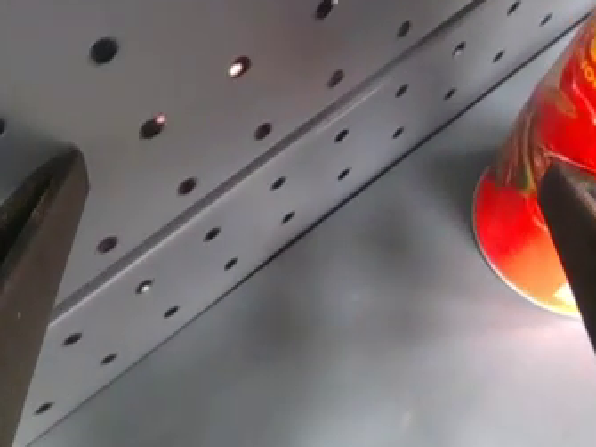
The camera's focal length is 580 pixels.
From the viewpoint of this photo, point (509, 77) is 23.9 centimeters away.
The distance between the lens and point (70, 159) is 11.6 centimeters.
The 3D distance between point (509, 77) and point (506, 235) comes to 8.2 centimeters.
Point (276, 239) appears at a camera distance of 20.5 centimeters.
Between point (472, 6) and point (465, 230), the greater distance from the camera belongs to point (465, 230).
